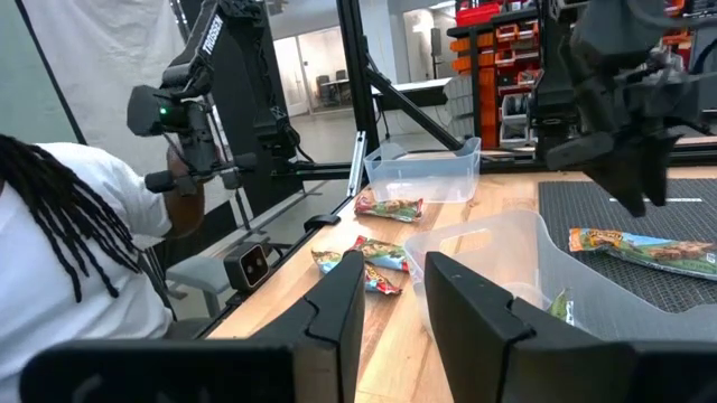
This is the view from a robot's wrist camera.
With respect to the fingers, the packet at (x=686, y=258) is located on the right.
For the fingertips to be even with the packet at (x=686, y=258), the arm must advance 21.4 centimeters.
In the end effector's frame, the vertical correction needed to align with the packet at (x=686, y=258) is 11.8 centimeters down.
